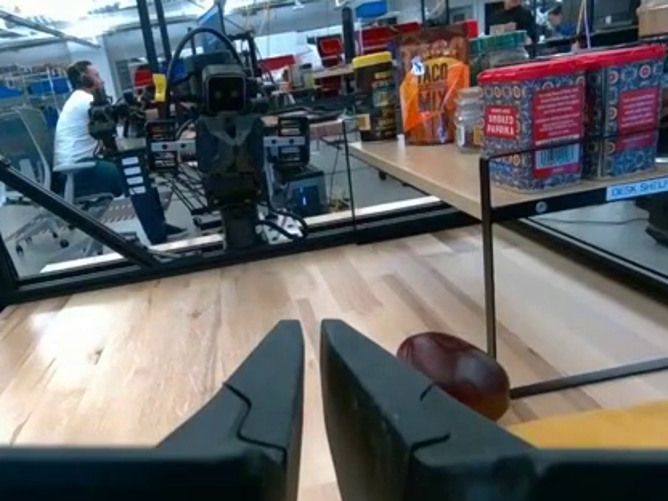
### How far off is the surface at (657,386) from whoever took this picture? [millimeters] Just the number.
382

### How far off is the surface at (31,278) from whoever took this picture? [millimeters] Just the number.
690

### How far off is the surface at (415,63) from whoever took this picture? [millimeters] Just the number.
662

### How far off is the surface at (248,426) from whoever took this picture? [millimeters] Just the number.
62

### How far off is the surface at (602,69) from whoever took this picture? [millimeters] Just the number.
336

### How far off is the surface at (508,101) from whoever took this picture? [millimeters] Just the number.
354

